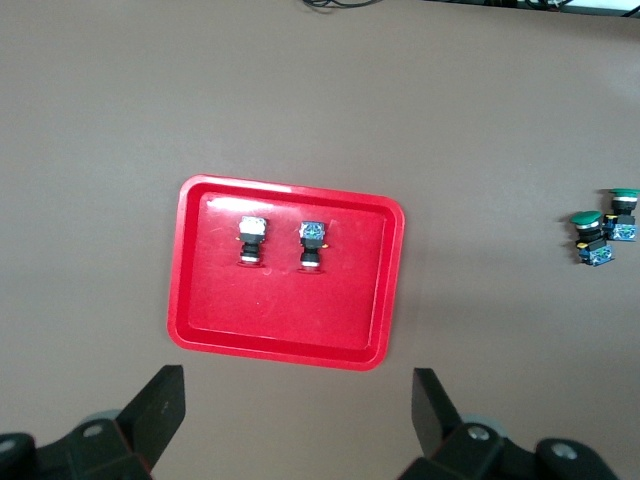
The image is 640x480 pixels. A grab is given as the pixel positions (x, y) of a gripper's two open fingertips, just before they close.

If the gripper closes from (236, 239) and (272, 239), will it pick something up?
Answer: Yes

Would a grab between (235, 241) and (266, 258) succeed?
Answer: Yes

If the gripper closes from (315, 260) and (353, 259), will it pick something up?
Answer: No

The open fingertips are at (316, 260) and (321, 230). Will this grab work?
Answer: No

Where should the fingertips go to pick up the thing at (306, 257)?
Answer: [[294, 244], [333, 244]]

